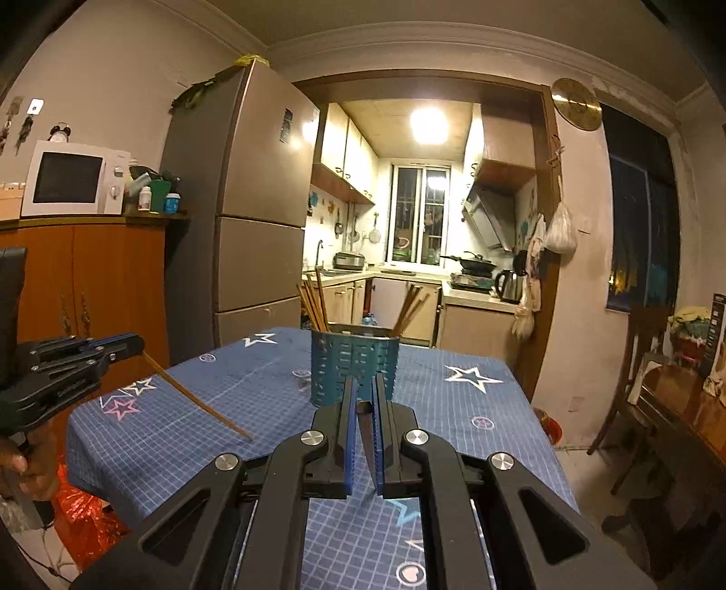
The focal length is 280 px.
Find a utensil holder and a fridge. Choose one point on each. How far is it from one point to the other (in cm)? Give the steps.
Utensil holder: at (359, 353), depth ≈ 44.5 cm
Fridge: at (240, 150), depth ≈ 84.2 cm
Difference across the image ≈ 79.3 cm
Depth difference = 84.2 − 44.5 = 39.7 cm
Total distance = √(difference across the image² + depth difference²) = √(79.3² + 39.7²) = 88.7 cm
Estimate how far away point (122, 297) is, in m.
0.715
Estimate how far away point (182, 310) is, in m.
1.001
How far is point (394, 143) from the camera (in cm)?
282.6
